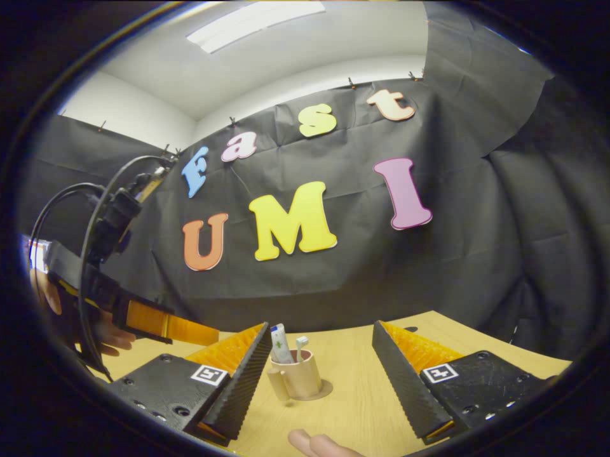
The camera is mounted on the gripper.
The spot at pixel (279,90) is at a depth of 173.5cm.
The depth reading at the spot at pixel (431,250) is 59.4cm.
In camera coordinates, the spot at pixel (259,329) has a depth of 13.4cm.
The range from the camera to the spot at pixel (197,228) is 105.9cm.
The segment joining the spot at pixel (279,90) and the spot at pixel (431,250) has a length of 226.7cm.
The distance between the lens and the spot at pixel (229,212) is 100.9cm.
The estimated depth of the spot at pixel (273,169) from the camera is 97.2cm.
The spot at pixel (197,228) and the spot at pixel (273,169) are 57.5cm apart.
